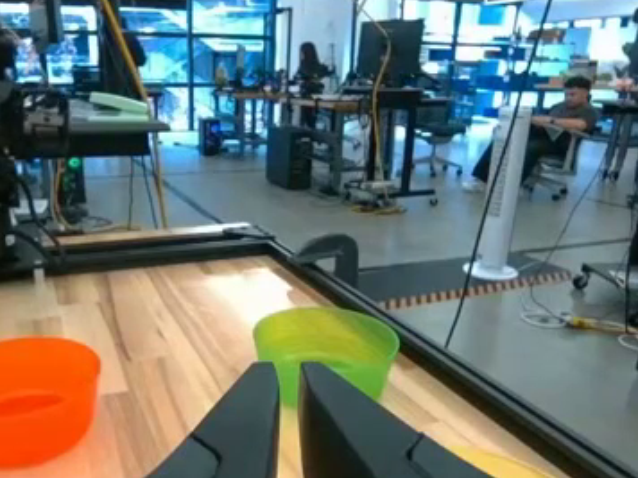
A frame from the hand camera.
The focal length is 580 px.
Query: if the hand moves 20 centimeters straight ahead, does it still fall short of the green bowl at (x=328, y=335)
Write 1 for yes and 0 for no.
Result: 1
Query: Estimate how far the green bowl sits to the left or right of the gripper tips. Answer in centimeters.
Result: Roughly 6.7 centimeters right for the green bowl.
